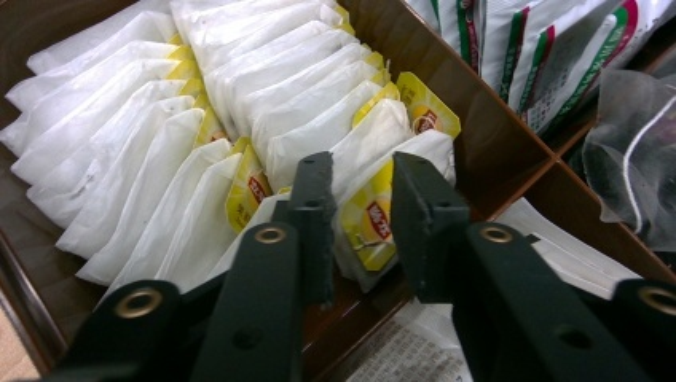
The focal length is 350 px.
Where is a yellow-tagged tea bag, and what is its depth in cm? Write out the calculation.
Position in the image: (431, 115)
Endpoints: (397, 86), (445, 133)
Apparent size = sqrt((445 - 397)**2 + (133 - 86)**2) = 67 px
Physical size ~ 2.7 cm
Depth = focal length * physical size / apparent size = 350 * 2.7 / 67 = 14.1 cm
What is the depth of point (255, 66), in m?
0.112
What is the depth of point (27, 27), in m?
0.096
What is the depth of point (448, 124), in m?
0.127
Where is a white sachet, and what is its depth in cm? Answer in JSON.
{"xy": [88, 234], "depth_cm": 8.9}
